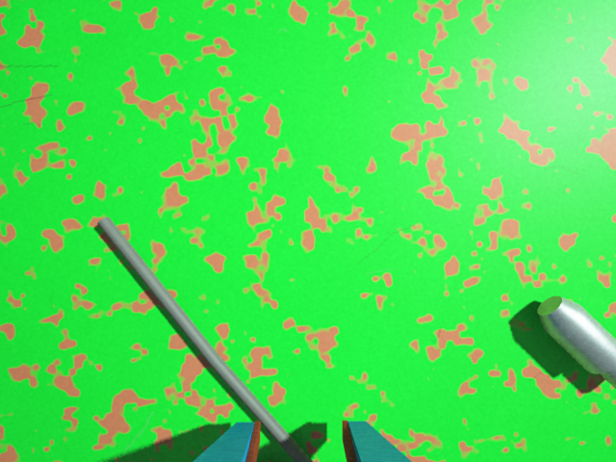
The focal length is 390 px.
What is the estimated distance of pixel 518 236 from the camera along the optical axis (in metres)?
0.161

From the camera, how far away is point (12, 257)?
0.534 ft

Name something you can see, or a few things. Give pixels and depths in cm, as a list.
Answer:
- plug [580, 336]: 14.6 cm

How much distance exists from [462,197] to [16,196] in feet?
0.606

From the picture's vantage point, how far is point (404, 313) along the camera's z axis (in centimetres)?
16.2

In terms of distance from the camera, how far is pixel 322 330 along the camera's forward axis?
16.2cm

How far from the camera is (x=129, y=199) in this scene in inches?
6.39

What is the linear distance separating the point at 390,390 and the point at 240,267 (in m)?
0.080

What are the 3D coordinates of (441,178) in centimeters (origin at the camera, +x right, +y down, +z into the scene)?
(5.5, -2.2, 16.1)

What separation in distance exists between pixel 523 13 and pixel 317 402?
0.182 m

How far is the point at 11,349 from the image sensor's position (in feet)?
0.534

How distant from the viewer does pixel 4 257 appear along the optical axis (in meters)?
0.163

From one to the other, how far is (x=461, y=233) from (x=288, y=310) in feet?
0.257

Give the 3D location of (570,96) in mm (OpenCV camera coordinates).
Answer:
(108, -55, 161)

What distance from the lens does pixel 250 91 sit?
162mm
